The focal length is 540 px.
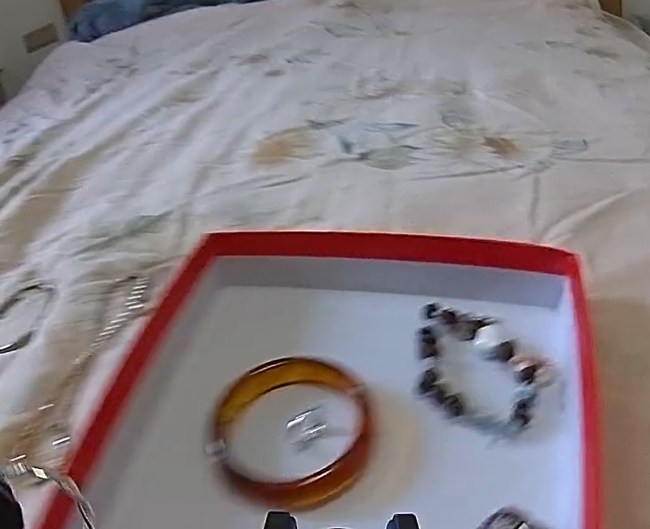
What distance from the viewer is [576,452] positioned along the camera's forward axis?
0.630ft

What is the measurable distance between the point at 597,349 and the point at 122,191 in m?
0.457

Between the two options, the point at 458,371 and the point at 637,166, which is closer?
the point at 458,371

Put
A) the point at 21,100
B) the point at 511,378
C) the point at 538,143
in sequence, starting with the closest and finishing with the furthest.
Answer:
the point at 511,378 → the point at 538,143 → the point at 21,100

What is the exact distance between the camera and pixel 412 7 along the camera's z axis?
1109mm

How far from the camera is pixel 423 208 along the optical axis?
1.194 ft

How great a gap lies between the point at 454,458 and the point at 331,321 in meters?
0.104

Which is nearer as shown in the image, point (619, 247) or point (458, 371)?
point (458, 371)

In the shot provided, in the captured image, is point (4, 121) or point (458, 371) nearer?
point (458, 371)

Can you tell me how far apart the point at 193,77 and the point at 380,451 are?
0.805 m

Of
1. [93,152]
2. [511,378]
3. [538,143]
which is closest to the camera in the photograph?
[511,378]

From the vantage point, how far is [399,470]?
214 millimetres

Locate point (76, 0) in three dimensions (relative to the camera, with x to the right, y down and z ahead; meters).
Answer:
(-0.892, -1.023, 1.686)

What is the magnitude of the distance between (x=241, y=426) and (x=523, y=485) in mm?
130

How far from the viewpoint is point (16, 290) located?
418mm

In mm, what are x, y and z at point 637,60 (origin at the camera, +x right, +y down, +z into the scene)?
(477, -353, 718)

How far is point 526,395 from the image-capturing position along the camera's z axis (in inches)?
8.84

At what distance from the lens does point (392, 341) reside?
0.270m

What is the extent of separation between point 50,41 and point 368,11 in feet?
4.751

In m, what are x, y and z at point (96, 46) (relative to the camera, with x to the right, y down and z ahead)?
(-0.629, -0.645, 1.352)

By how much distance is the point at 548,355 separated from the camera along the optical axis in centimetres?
24.2

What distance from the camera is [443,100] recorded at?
0.569 m

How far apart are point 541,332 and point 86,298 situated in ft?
0.972
